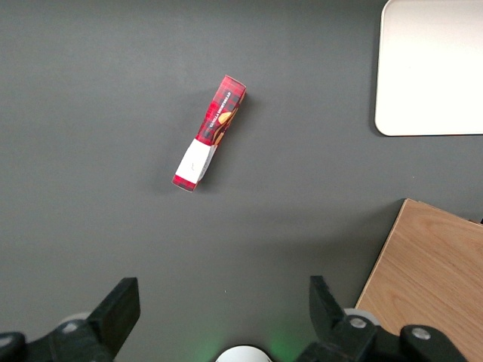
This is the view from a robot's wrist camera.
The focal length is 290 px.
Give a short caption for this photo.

Gripper above a small packet on grey

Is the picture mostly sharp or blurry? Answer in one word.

Sharp

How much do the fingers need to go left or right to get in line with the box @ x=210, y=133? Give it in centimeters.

left: 4.4 centimetres

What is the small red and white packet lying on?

A plain grey surface

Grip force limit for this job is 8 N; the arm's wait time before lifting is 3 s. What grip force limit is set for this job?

8 N

